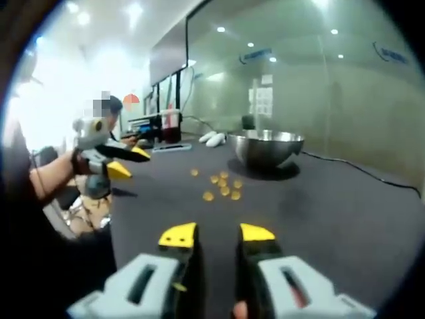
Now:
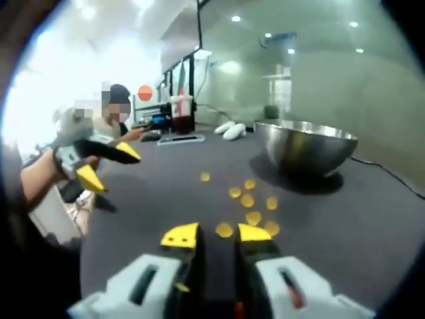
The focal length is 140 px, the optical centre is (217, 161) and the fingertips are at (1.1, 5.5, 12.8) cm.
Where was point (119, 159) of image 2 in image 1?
[134, 159]
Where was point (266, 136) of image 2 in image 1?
[235, 144]
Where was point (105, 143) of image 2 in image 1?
[121, 147]
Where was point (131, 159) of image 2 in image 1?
[143, 158]
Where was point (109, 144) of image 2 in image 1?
[125, 148]
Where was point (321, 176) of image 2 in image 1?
[278, 170]
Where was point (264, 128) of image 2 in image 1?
[233, 139]
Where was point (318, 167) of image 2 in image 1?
[276, 164]
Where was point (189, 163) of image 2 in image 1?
[181, 165]
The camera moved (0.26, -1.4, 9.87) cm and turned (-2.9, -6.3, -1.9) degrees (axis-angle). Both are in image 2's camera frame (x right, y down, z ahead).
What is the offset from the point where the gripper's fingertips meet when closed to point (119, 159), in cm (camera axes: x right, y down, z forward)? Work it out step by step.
Same point in image 1: (134, 159)
Lens distortion: too large to triangulate
Estimated depth ≈ 18.1 cm
Right of the camera ≈ -15.3 cm
Down from the camera ≈ -0.2 cm
Offset = (right, down, depth) − fingertips = (-15.3, -0.2, 18.1) − (1.1, 5.5, 12.8) = (-16.4, -5.7, 5.3) cm
Would the fingertips close on that exact spot? no
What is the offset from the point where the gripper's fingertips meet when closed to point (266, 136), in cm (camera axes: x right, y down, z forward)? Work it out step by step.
Same point in image 1: (235, 144)
Lens distortion: too large to triangulate
Estimated depth ≈ 18.8 cm
Right of the camera ≈ 6.9 cm
Down from the camera ≈ -3.5 cm
Offset = (right, down, depth) − fingertips = (6.9, -3.5, 18.8) − (1.1, 5.5, 12.8) = (5.8, -9.0, 6.0) cm
Would the fingertips close on that exact spot? no
